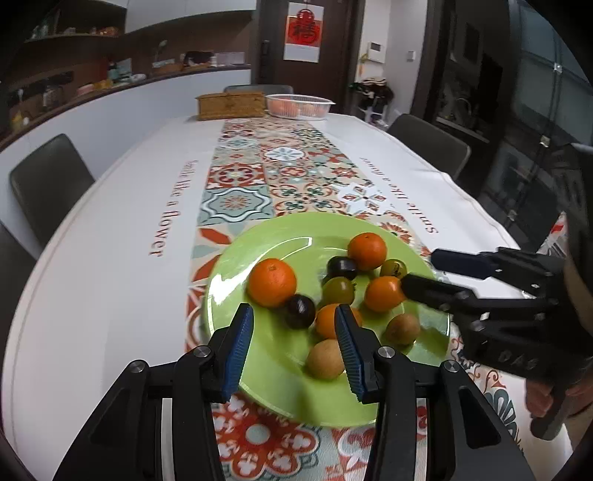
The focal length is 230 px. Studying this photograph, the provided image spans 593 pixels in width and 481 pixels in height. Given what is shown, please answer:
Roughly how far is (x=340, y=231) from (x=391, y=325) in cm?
12.2

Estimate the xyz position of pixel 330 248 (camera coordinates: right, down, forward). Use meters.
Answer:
(0.039, -0.003, 0.241)

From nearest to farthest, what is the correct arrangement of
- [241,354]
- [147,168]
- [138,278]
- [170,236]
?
1. [241,354]
2. [138,278]
3. [170,236]
4. [147,168]

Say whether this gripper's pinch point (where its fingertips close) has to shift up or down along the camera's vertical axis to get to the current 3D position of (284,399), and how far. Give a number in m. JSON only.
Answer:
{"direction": "down", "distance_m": 0.059}

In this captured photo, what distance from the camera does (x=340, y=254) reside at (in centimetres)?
23.5

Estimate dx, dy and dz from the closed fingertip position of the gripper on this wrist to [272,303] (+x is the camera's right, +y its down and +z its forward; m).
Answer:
(-0.016, 0.005, 0.042)

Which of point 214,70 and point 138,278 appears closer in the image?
point 138,278

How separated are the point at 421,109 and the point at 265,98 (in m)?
1.38

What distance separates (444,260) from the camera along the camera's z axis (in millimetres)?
151

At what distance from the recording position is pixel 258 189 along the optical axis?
1.089 ft

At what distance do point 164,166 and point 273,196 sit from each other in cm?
26.5

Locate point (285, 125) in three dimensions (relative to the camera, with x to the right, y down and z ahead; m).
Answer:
(-0.027, -0.401, 0.646)

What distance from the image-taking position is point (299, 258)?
0.23 meters

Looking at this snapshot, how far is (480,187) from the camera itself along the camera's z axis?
1025 millimetres

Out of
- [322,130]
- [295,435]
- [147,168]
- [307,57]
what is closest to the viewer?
[295,435]

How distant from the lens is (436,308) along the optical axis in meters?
0.11

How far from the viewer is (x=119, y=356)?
136mm

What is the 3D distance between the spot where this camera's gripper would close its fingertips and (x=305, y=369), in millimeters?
53

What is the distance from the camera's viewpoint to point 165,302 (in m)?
0.18

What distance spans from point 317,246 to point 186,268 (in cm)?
13.9

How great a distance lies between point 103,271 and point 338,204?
324 millimetres

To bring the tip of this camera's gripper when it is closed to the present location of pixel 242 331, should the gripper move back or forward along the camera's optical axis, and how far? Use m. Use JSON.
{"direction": "back", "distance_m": 0.036}

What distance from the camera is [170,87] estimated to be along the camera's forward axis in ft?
3.84

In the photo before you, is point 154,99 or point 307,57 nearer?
point 154,99

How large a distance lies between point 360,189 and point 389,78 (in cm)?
203.3

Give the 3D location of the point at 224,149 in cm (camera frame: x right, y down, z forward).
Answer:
(-15.4, -22.7, 45.6)

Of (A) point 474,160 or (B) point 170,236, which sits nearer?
(B) point 170,236
